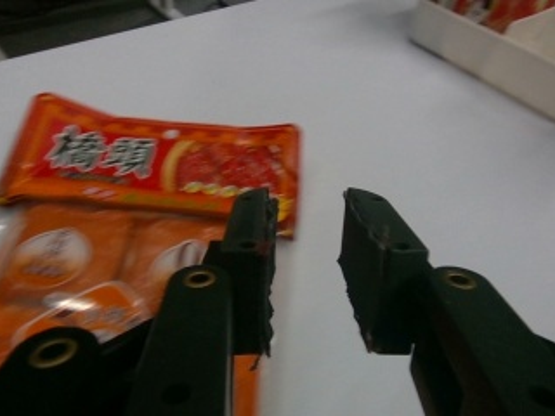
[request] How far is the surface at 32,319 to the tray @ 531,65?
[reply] 456 millimeters
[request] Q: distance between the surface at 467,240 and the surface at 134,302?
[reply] 221 millimeters
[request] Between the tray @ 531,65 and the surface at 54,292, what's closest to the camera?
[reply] the surface at 54,292
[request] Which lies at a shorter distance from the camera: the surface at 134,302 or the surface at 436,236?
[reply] the surface at 134,302
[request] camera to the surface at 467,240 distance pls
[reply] 265 millimeters
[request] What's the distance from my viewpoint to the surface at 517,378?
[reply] 50 millimeters
